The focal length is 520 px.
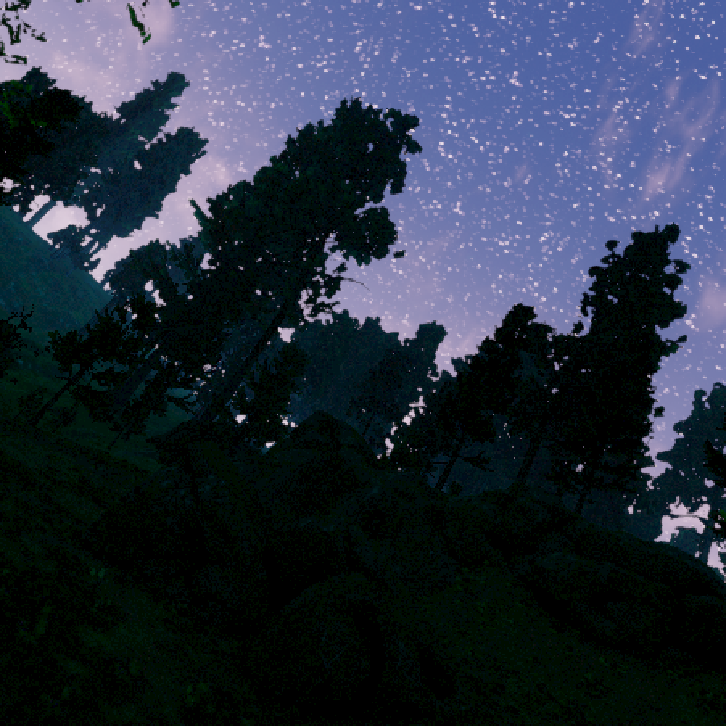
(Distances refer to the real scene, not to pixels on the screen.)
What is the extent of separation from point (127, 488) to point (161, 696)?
923 inches

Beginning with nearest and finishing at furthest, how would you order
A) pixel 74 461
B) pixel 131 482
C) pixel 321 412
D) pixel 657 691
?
pixel 657 691, pixel 74 461, pixel 131 482, pixel 321 412

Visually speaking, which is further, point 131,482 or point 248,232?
point 248,232

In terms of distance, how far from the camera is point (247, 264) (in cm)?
6869

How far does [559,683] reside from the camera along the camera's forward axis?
19.1 metres

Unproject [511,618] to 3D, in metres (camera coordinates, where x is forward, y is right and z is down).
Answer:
(22.18, 5.64, 9.85)

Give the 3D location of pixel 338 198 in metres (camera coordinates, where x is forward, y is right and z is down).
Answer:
(65.40, -3.20, -21.56)

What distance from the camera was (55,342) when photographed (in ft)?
103

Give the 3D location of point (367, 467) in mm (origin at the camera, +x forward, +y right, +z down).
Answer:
(32631, 163, 6241)

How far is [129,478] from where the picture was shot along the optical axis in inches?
1287

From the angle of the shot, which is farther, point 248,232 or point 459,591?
point 248,232

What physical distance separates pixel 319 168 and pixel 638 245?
40388mm

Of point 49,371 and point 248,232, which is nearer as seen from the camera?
point 49,371

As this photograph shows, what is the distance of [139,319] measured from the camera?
3452cm

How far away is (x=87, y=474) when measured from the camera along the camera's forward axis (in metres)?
29.2

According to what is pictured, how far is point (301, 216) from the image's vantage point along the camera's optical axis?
69.9 meters

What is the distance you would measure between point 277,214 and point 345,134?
15213mm

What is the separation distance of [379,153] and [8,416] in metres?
59.3

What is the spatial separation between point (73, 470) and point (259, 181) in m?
57.4

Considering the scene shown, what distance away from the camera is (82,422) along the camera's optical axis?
55.4 m

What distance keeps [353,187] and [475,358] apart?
126 ft

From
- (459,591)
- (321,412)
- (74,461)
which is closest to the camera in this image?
(459,591)

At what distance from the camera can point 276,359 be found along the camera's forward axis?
5869 cm
